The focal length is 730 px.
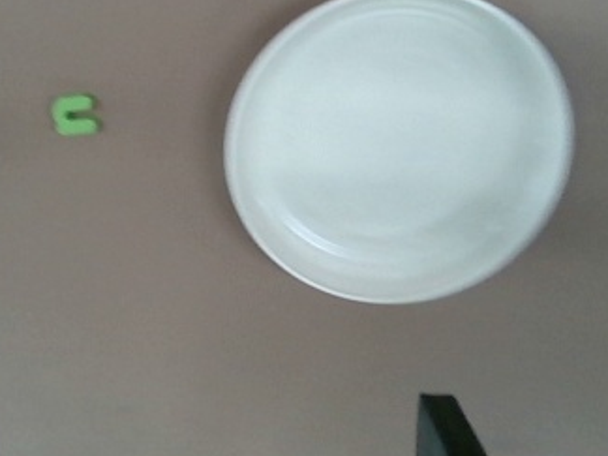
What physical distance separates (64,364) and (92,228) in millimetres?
111

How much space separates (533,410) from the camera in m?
0.54

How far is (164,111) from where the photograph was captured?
42.9cm

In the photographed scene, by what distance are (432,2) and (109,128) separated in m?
0.20

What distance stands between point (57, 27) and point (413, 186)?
0.770 ft

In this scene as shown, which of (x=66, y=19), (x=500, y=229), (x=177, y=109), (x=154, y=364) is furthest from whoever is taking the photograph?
(x=154, y=364)

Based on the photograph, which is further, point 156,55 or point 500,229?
point 500,229

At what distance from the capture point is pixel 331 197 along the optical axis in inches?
17.92

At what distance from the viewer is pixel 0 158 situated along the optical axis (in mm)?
438

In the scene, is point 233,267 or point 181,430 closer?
point 233,267

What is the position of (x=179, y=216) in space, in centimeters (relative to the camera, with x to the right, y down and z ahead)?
(-8.0, -0.8, 46.2)

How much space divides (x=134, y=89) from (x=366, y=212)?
163 mm

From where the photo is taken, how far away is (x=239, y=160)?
16.67 inches

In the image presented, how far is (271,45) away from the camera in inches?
15.37

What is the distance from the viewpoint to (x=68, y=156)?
17.31 inches

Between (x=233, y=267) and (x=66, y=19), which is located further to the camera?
(x=233, y=267)

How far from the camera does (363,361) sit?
0.52m

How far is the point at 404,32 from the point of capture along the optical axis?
40.8 centimetres

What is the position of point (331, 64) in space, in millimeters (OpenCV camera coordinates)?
(15, -95, 415)

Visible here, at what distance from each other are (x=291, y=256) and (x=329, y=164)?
6.3 cm

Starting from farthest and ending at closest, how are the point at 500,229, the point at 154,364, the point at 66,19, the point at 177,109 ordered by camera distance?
the point at 154,364
the point at 500,229
the point at 177,109
the point at 66,19

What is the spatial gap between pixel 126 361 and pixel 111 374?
16 mm

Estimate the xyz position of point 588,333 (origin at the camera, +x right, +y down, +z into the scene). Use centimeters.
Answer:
(19.2, 7.0, 51.5)
